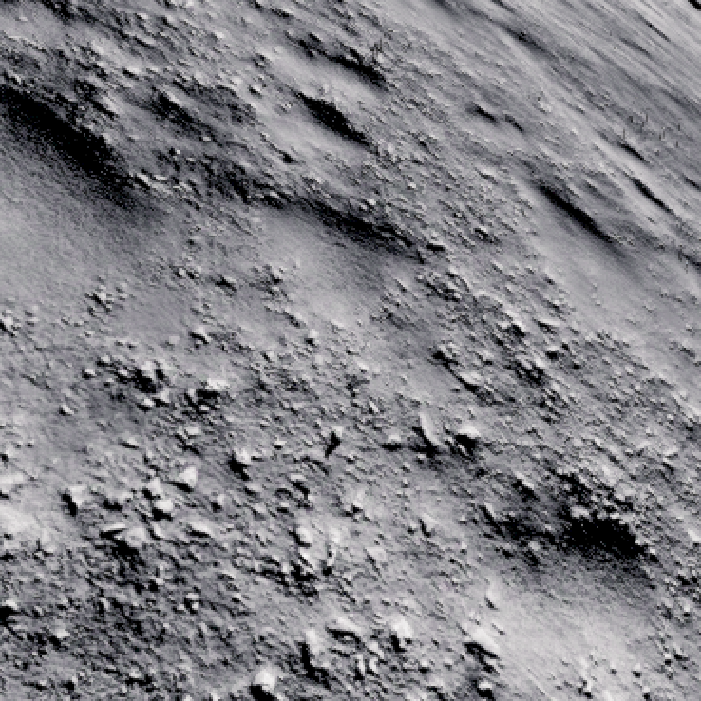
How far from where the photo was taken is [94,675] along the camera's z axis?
2.09 metres

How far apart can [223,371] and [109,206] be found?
1.07 metres

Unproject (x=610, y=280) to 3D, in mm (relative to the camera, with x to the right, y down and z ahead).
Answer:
(2177, -595, 4859)

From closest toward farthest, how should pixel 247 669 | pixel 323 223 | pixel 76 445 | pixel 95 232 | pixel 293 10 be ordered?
pixel 247 669 → pixel 76 445 → pixel 95 232 → pixel 323 223 → pixel 293 10

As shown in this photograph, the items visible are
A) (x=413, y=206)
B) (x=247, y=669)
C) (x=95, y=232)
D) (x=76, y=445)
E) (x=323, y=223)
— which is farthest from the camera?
(x=413, y=206)

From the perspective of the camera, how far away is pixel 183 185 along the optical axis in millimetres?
3388

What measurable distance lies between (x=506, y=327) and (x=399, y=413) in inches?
46.0

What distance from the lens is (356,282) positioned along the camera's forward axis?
3517 mm

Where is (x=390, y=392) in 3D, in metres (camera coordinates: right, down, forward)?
(0.22, 0.19, 3.17)

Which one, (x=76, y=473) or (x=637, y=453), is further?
(x=637, y=453)

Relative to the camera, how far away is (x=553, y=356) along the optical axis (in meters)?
3.93

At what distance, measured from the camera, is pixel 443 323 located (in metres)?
3.64

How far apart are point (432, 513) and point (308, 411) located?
72cm

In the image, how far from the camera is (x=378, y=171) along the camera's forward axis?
428 cm

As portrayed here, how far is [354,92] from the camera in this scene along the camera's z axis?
481 centimetres

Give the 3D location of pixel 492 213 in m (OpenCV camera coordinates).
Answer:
(1.14, -1.10, 4.65)

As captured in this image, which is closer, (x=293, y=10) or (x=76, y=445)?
(x=76, y=445)

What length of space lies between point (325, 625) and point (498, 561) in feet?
2.91

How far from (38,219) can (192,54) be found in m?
1.96

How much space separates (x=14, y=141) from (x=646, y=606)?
12.8ft

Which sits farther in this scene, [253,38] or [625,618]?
[253,38]

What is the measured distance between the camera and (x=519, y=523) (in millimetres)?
3056

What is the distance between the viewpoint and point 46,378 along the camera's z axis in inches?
99.1
